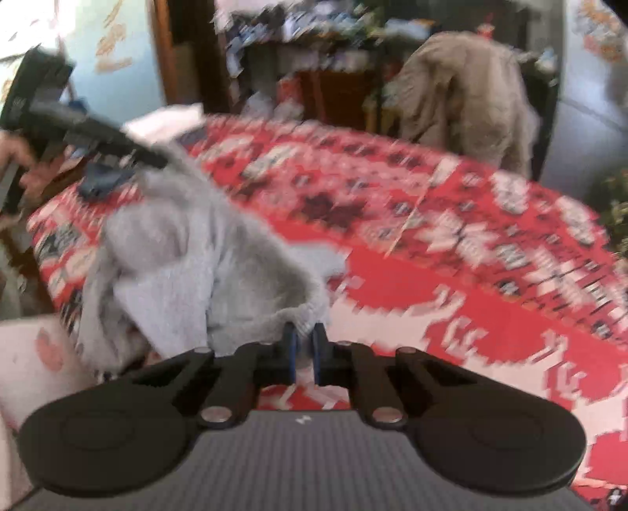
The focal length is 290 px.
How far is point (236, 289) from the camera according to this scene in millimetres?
198

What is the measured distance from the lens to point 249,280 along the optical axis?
7.89 inches

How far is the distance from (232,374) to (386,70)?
1.934 meters

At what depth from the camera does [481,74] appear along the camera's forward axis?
2.156ft

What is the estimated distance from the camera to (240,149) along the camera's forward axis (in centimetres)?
50.7

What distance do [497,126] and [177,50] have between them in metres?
2.973

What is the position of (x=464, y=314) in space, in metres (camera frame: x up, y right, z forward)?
(-0.047, 0.137, 0.216)

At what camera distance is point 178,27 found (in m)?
2.008

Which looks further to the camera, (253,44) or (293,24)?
(253,44)

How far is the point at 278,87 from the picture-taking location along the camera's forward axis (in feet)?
6.330

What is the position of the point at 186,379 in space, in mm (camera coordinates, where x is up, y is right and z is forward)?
(-32, -30, 67)

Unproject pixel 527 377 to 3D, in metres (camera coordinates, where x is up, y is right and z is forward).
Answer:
(-0.092, 0.175, 0.161)

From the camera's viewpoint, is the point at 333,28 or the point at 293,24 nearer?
the point at 333,28

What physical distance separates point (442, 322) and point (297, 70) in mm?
2001

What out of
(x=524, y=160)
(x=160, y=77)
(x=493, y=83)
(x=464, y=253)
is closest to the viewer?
(x=464, y=253)

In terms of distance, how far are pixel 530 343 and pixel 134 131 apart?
0.686 metres

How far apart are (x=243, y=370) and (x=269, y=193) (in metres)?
0.322

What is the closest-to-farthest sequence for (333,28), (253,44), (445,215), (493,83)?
(445,215), (493,83), (333,28), (253,44)

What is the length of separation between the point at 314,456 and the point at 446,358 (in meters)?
0.182

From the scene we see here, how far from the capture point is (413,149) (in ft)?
1.578

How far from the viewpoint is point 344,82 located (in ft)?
5.116

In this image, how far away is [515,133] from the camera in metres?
0.755

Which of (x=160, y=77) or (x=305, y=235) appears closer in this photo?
(x=305, y=235)
